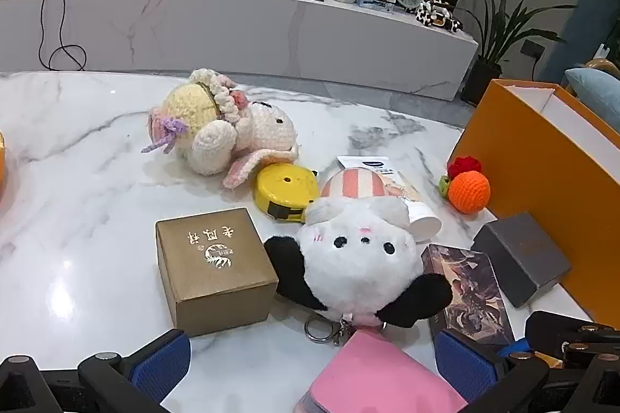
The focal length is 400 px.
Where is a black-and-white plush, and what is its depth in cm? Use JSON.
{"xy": [357, 268], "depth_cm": 21.1}
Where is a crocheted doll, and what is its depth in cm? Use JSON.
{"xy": [222, 128], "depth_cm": 27.1}
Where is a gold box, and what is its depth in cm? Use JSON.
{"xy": [214, 268], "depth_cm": 20.7}
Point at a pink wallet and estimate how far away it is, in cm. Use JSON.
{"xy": [379, 395], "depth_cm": 20.5}
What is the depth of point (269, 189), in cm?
29.7
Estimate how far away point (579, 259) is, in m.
0.32
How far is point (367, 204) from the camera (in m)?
0.24
